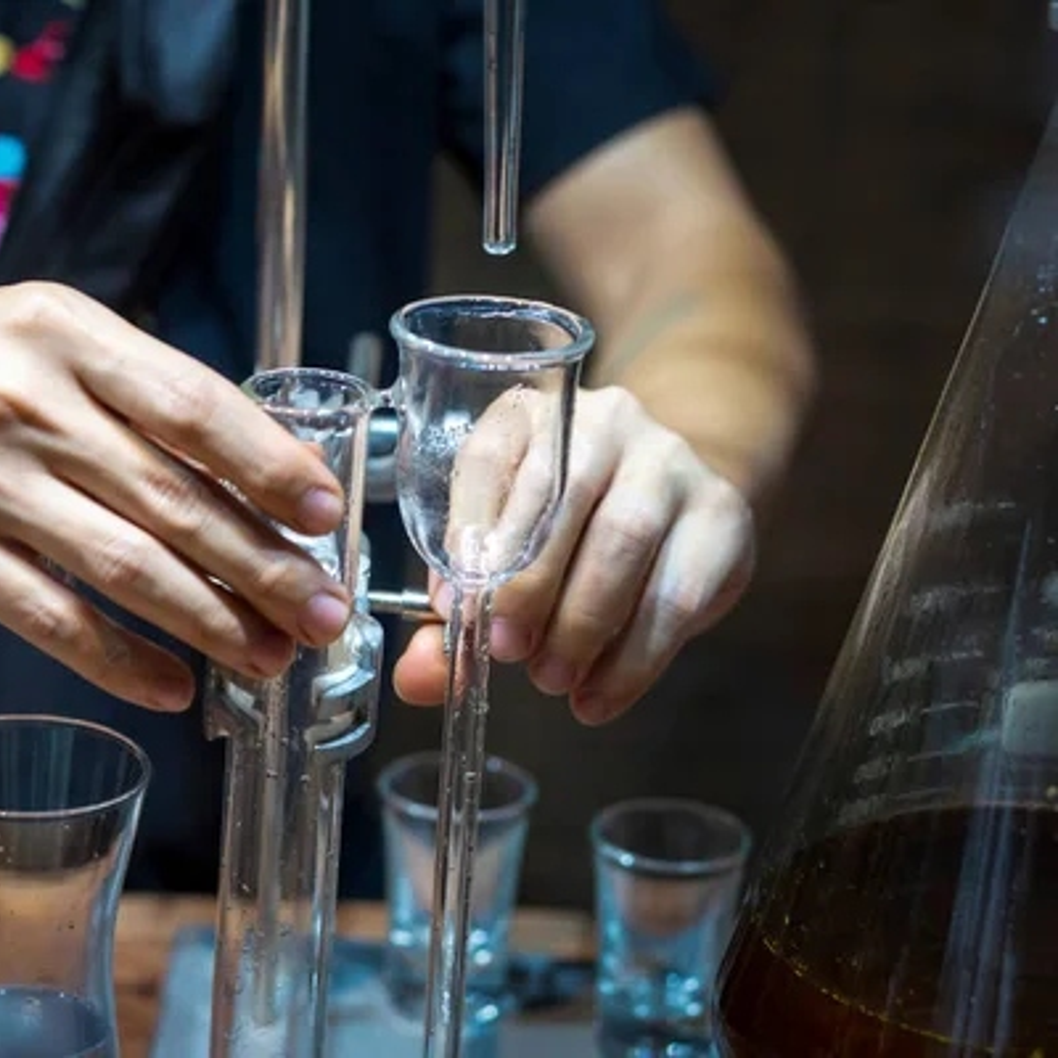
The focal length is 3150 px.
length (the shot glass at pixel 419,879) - 7.6 centimetres.
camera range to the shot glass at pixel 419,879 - 88.4 centimetres.
